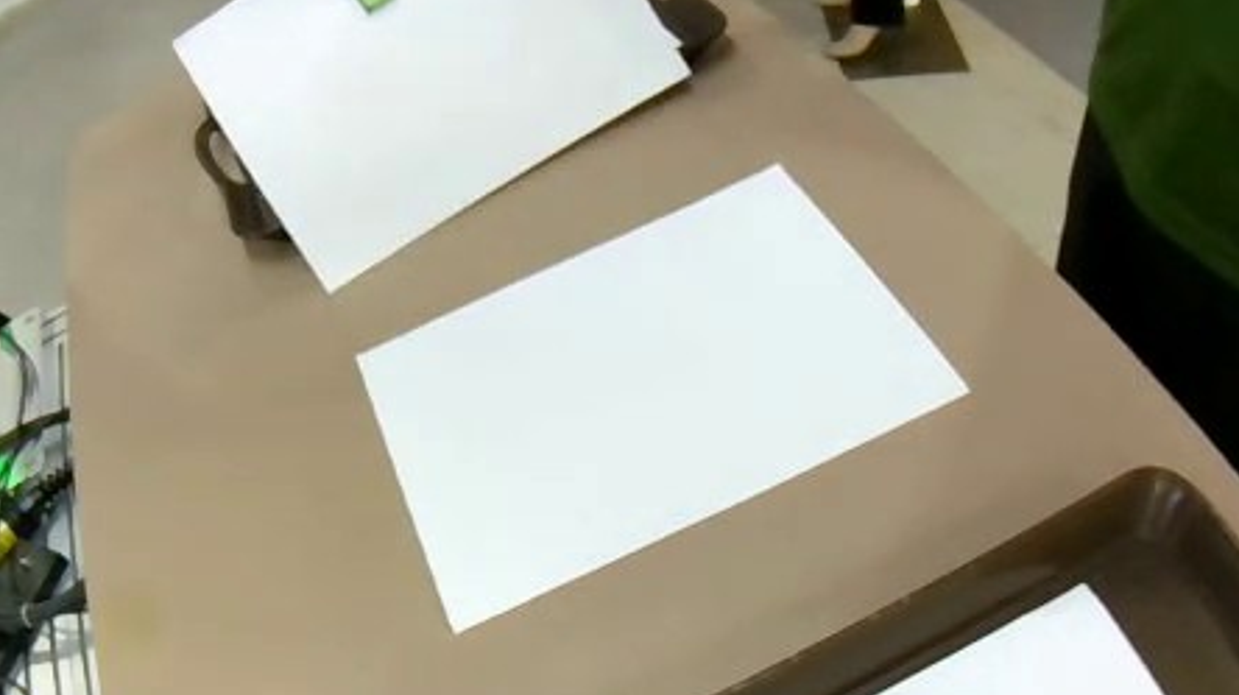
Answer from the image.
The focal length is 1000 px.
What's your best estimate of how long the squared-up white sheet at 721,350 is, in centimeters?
~29.3 centimetres
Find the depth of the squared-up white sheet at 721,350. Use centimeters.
~54.3 centimetres
